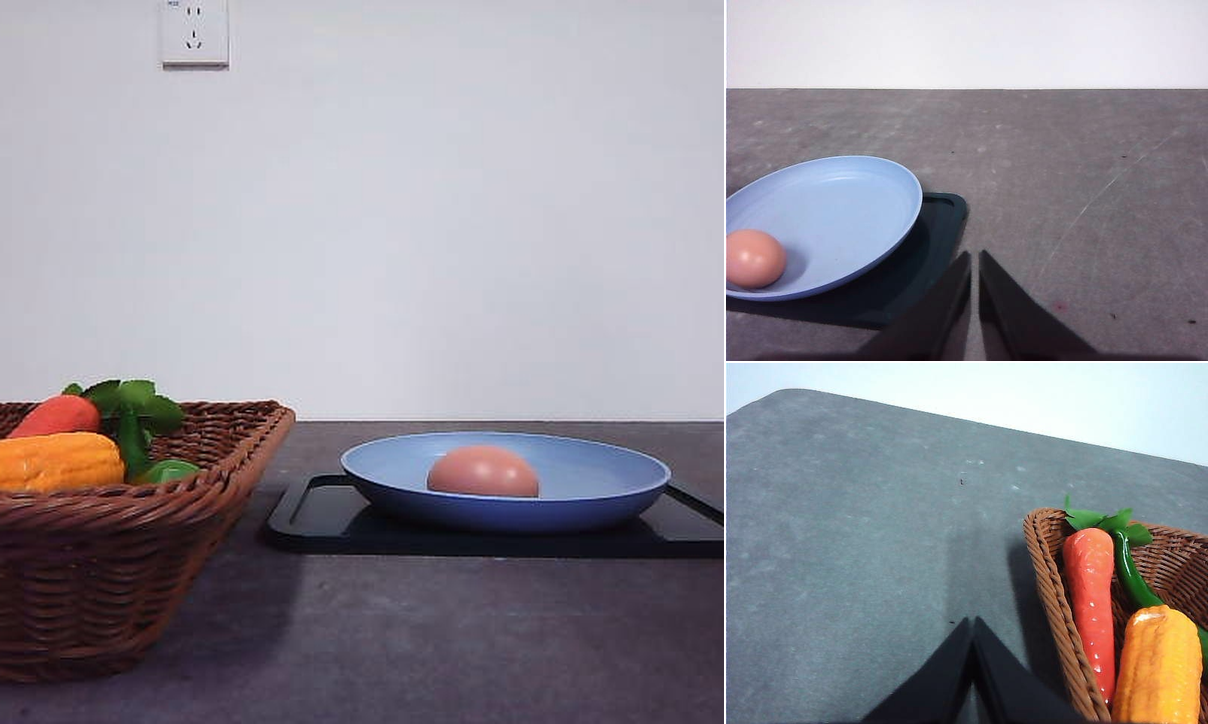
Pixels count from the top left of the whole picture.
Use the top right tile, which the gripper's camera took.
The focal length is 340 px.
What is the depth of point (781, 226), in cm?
33.6
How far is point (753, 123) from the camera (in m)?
0.603
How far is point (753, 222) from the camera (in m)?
0.339
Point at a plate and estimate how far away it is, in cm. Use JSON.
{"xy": [847, 206], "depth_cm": 35.6}
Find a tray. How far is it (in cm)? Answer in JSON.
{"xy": [930, 256], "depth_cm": 29.7}
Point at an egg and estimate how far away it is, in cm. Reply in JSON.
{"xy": [754, 258], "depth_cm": 25.6}
